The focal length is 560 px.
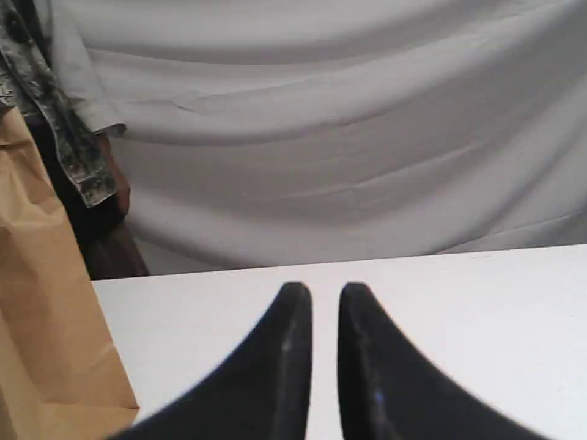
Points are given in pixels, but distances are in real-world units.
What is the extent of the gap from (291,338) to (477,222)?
43.86 inches

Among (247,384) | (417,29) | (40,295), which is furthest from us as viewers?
(417,29)

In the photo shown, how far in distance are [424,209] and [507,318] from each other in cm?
63.1

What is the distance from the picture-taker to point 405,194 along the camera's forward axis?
111.1 centimetres

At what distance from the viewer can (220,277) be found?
68.3 centimetres

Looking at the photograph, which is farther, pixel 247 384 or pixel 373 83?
pixel 373 83

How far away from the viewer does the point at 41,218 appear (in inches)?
15.47

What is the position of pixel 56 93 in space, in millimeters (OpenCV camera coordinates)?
(-401, -216, 967)

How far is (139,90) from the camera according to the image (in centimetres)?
104.6

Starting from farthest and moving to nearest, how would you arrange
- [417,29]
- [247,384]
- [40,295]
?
[417,29] → [40,295] → [247,384]

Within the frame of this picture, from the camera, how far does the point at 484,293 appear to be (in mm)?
561

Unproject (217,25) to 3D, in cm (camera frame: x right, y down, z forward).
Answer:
(-13.5, -34.6, 98.6)

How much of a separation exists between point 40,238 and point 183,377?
0.179 m

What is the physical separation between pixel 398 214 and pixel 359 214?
79 millimetres

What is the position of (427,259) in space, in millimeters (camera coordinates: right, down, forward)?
(158, 46, 654)

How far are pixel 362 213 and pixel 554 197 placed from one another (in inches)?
15.97

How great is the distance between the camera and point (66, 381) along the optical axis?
15.48 inches

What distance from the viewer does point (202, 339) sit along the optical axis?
1.803ft

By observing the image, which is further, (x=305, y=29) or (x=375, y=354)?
(x=305, y=29)

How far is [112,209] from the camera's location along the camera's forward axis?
106.4 cm

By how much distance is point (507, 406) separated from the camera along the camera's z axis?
404mm

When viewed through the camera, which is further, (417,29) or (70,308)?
(417,29)

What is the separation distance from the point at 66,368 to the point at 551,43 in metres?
0.948
